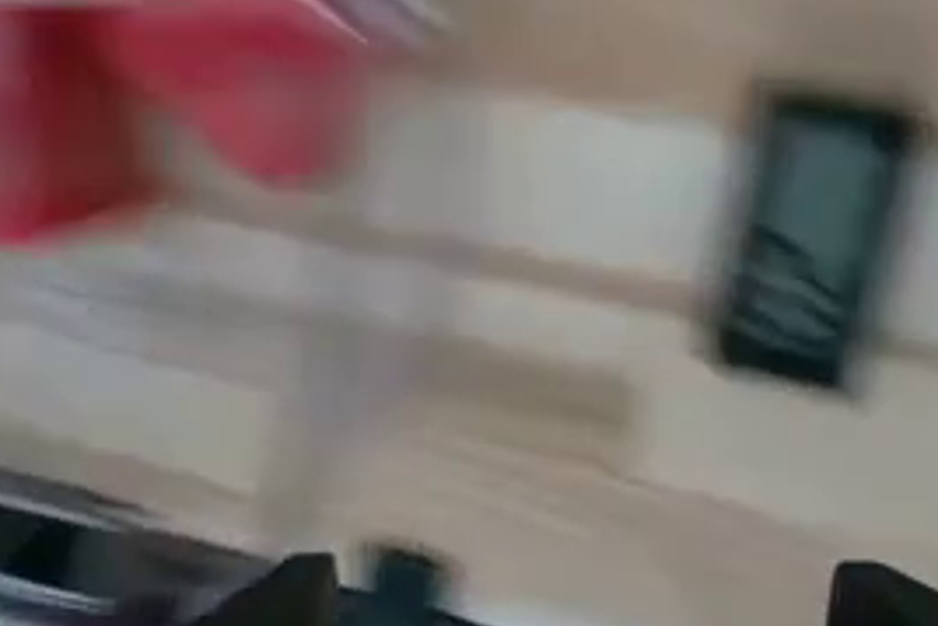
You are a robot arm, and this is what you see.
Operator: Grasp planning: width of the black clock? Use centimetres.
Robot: 3.1 cm.
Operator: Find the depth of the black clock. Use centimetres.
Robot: 23.5 cm.
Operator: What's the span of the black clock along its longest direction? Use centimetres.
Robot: 5.9 cm.
